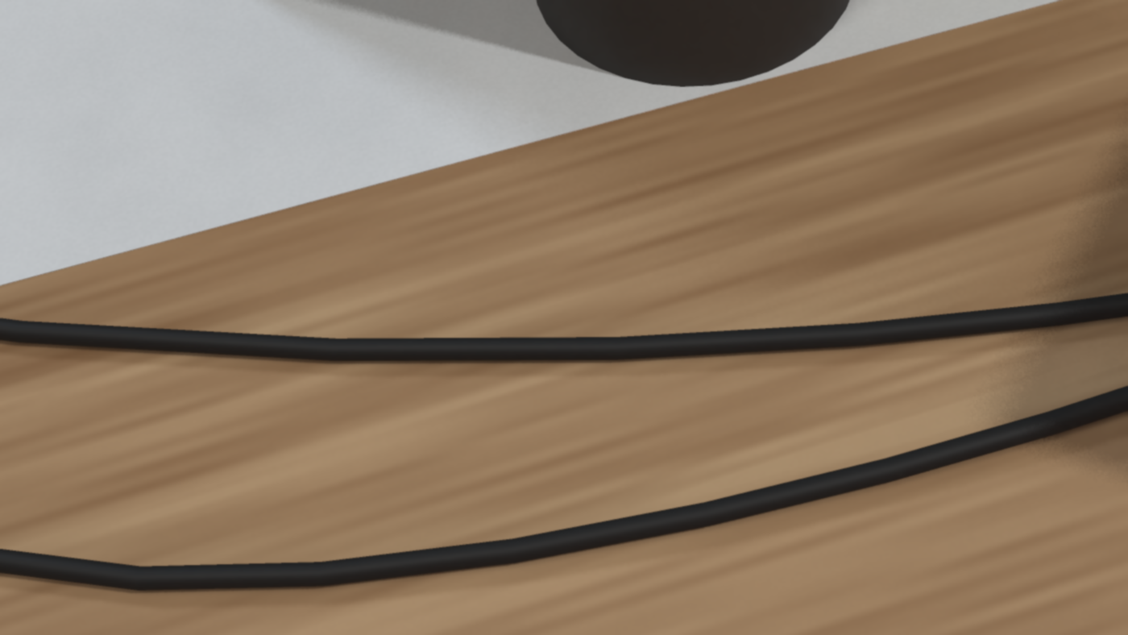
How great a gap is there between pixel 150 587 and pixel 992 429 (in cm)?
12.7

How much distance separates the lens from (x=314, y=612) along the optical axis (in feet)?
0.891

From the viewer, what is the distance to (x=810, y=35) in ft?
1.068

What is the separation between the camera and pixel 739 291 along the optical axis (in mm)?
299

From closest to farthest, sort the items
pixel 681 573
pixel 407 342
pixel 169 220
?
1. pixel 681 573
2. pixel 407 342
3. pixel 169 220

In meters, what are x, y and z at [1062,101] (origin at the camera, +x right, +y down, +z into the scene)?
(0.085, -0.037, 0.316)

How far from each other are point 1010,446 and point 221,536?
0.120 meters

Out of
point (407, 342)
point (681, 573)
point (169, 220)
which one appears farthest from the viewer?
point (169, 220)

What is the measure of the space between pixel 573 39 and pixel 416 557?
0.106m

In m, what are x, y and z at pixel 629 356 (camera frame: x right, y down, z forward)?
(0.010, 0.006, 0.290)

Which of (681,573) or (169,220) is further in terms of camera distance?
(169,220)

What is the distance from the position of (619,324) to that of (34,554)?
9.7cm

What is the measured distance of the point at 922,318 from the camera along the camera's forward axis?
0.944 ft

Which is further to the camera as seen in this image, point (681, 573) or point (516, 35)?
point (516, 35)

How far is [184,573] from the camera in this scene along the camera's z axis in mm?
273

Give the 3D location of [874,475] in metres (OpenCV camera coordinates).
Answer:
(0.046, 0.023, 0.272)

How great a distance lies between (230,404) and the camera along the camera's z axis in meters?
0.295

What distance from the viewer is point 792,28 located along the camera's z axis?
32.0 cm

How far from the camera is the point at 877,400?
0.284m

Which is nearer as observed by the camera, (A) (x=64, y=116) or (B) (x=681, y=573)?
(B) (x=681, y=573)

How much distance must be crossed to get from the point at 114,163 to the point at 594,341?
0.318ft

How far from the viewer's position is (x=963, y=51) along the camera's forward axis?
32.5cm
